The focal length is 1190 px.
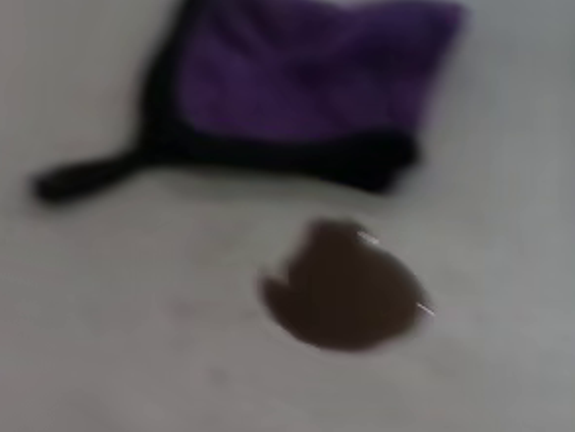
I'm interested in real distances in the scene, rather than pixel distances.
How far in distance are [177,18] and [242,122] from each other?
67mm

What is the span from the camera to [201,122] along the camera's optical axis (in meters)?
0.49

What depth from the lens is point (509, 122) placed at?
1.628ft

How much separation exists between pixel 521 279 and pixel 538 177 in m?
0.05

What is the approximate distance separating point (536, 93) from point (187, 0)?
155 mm

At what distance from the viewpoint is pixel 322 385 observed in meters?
0.42

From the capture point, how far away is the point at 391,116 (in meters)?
0.49

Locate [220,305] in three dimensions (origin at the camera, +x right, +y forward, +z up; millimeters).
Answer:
(-25, 442, -33)

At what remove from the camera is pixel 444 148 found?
487 millimetres

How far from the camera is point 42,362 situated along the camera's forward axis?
0.42 metres

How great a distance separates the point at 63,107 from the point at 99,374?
12.7cm

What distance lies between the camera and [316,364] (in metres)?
0.43

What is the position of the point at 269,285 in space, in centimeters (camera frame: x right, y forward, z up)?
(-0.7, 44.8, -2.6)

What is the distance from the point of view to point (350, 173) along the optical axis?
477 mm

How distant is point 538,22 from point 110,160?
196mm

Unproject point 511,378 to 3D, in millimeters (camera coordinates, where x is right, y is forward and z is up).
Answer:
(78, 431, -57)

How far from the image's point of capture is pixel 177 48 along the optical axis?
512mm

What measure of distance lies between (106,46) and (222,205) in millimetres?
99
